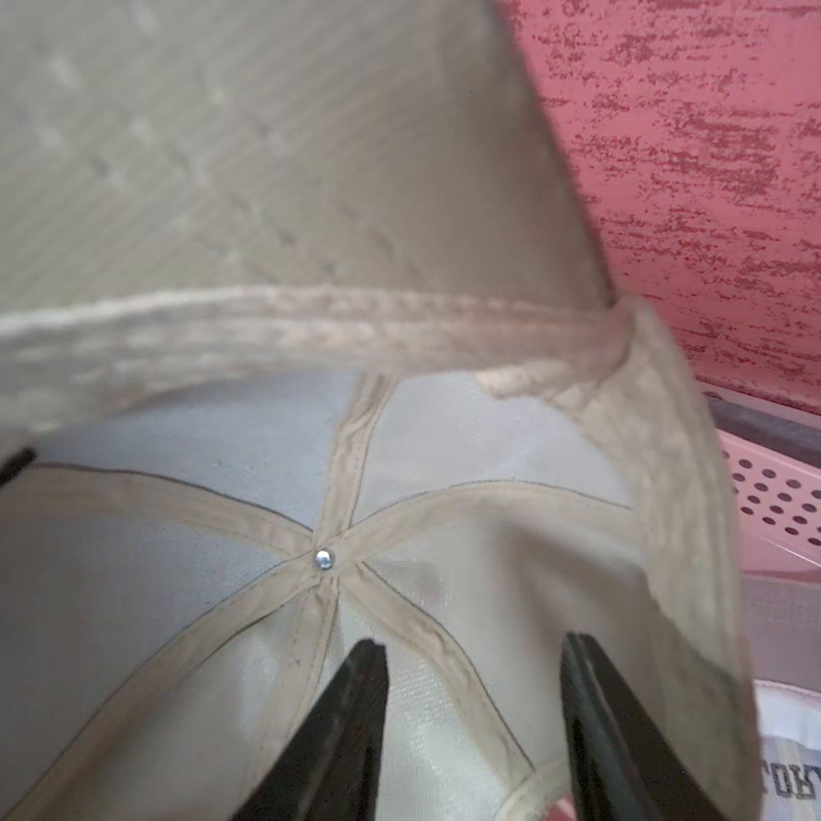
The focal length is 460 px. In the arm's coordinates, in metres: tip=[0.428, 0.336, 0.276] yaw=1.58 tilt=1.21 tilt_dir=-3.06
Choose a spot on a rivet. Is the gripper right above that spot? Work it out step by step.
Rivet: pixel (323, 559)
Where the gripper would land: (513, 740)
Offset right in the picture ≈ -0.084 m
Offset up in the picture ≈ 0.067 m
Picture right, in the arm's axes = (cos(yaw), sin(yaw)) = (cos(1.58), sin(1.58)) = (-0.009, 1.000)
Picture up, in the arm's axes = (-sin(yaw), cos(yaw)) = (-1.000, -0.009)
Move = offset right · picture right + offset up · picture up = -0.084 · (-0.009, 1.000) + 0.067 · (-1.000, -0.009) = (-0.066, -0.085) m
New position = tip + move = (0.428, 0.336) + (-0.066, -0.085) = (0.362, 0.251) m
Length of the move = √((-0.066)² + (-0.085)²) = 0.108 m
Lined up (within 0.02 m)? 0.108 ≥ 0.02, so no
